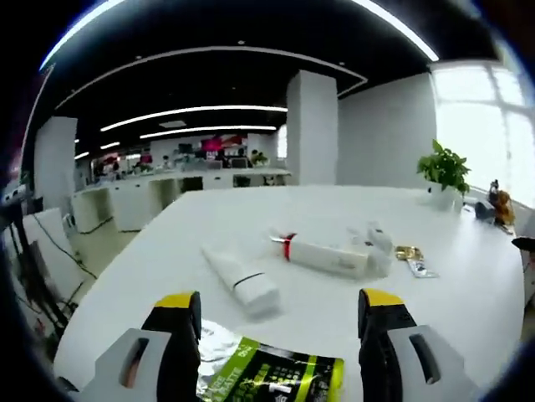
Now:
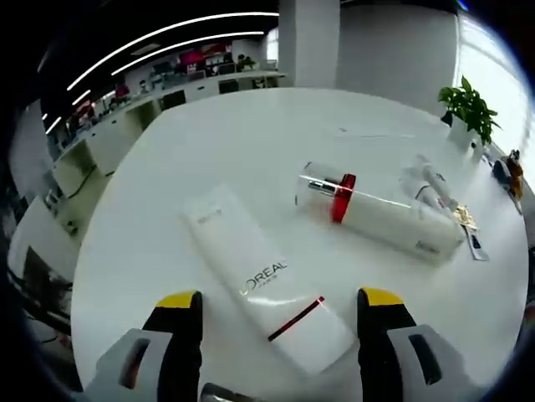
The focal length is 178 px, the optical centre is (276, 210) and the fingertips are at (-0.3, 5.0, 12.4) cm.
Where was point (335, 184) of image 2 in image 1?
[284, 239]
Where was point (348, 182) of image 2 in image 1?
[292, 235]
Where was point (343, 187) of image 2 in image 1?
[289, 237]
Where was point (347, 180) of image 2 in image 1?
[291, 236]
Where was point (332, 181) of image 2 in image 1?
[283, 238]
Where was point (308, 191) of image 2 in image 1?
[271, 245]
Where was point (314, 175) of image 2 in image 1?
[274, 236]
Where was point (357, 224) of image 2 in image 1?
[298, 259]
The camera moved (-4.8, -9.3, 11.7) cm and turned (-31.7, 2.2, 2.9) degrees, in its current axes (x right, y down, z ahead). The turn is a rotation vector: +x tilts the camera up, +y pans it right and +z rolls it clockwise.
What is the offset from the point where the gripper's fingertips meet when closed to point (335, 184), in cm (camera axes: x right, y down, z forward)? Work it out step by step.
Match in image 1: (284, 239)
Lens distortion: small
With the camera's turn undone = (284, 239) rotated by (31.7, -2.2, -2.9) degrees = (276, 136)
Parallax in x = 276 - 335 = -59 px
Pixels from centre = 276 - 276 = 0 px
Depth = (focal length × move right - pixels from centre × move ahead) / parallax = (178 × (-4.8) - 0 × 11.7) / (-59) = (-854.4 - 0) / (-59) = -854.4 / (-59) = 14.5 cm
Right of the camera ≈ 5.1 cm
Down from the camera ≈ -2.2 cm
Offset = (right, down, depth) - fingertips = (5.1, -2.2, 14.5) - (-0.3, 5.0, 12.4) = (5.4, -7.2, 2.1) cm
Would the fingertips close on that exact spot? no
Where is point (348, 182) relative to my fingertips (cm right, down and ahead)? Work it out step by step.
Match in image 1: (292, 235)
Lens distortion: too large to triangulate
Depth ≈ 14.4 cm
Right of the camera ≈ 6.3 cm
Down from the camera ≈ -2.4 cm
Offset = (right, down, depth) - fingertips = (6.3, -2.4, 14.4) - (-0.3, 5.0, 12.4) = (6.6, -7.4, 2.0) cm
Would the fingertips close on that exact spot? no
